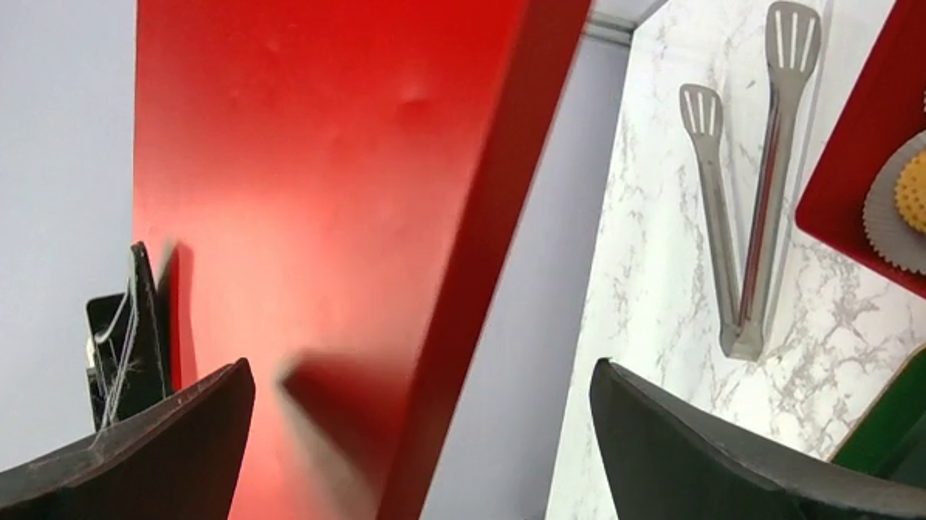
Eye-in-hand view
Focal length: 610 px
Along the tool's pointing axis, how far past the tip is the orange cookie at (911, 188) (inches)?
6.7 in.
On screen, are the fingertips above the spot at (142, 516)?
Yes.
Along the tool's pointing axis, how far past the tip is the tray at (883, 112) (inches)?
8.0 in.
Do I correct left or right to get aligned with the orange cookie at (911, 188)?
Right.
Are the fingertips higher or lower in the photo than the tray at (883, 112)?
Lower.
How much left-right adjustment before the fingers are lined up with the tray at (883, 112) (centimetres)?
Right: 25.2 cm.
